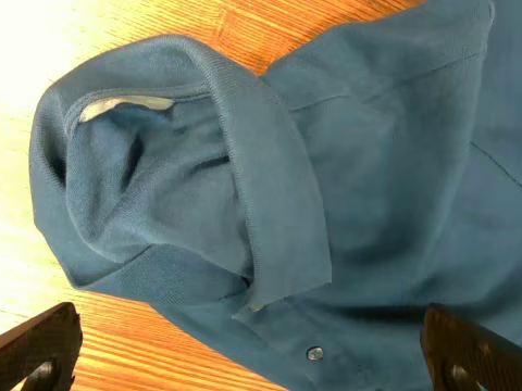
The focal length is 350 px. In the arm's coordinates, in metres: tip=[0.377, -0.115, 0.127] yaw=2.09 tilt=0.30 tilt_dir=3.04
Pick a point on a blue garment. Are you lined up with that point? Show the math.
Blue garment: at (317, 197)
Where the gripper would land: (218, 213)
Gap right in the picture ≈ 0.061 m
Gap up in the picture ≈ 0.006 m
Picture right, in the arm's axes = (cos(yaw), sin(yaw)) = (cos(2.09), sin(2.09)) = (-0.496, 0.868)
Picture up, in the arm's axes = (-sin(yaw), cos(yaw)) = (-0.868, -0.496)
Move = gap right × picture right + gap up × picture up = 0.061 × (-0.496, 0.868) + 0.006 × (-0.868, -0.496) = (-0.035, 0.050) m
Target = tip + move = (0.377, -0.115) + (-0.035, 0.050) = (0.342, -0.065) m
Length of the move = √((-0.035)² + 0.050²) = 0.061 m
Lined up (within 0.02 m)? 0.061 ≥ 0.02, so no
